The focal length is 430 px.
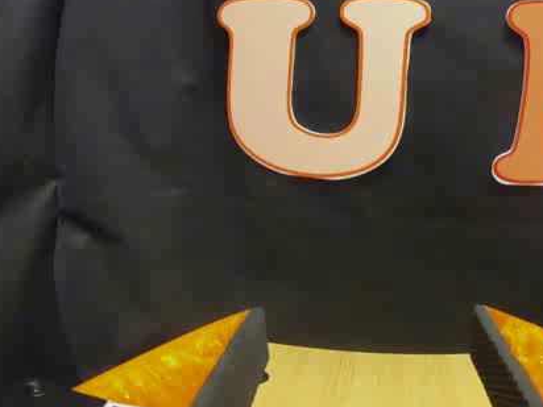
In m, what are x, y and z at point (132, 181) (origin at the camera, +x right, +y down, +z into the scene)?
(-0.233, -0.034, 0.678)

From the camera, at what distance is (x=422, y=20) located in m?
0.52

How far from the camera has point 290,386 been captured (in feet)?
2.09

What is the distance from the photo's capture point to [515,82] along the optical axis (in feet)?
1.65

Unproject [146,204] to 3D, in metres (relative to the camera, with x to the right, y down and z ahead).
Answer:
(-0.210, 0.009, 0.691)

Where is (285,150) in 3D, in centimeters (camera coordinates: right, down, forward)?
(2.0, -8.8, 62.4)

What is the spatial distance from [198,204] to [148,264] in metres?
0.15

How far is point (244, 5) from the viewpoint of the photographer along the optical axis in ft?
1.96

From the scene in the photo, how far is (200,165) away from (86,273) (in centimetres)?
29.0

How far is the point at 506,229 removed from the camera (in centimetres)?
55.8

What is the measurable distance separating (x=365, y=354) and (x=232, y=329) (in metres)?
0.65

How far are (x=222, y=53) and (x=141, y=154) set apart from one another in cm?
23.1

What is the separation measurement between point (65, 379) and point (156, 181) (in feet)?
1.44

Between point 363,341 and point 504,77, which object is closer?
point 504,77

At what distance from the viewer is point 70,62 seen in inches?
23.97

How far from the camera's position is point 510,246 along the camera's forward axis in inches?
22.10

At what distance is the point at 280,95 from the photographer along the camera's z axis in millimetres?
609

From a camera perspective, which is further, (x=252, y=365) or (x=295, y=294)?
(x=295, y=294)

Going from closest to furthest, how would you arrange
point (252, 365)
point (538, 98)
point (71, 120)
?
1. point (252, 365)
2. point (538, 98)
3. point (71, 120)

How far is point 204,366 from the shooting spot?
11.5 centimetres

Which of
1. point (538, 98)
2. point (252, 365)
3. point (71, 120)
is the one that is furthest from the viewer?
point (71, 120)

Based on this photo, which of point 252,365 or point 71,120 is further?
point 71,120

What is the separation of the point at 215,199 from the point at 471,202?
405mm
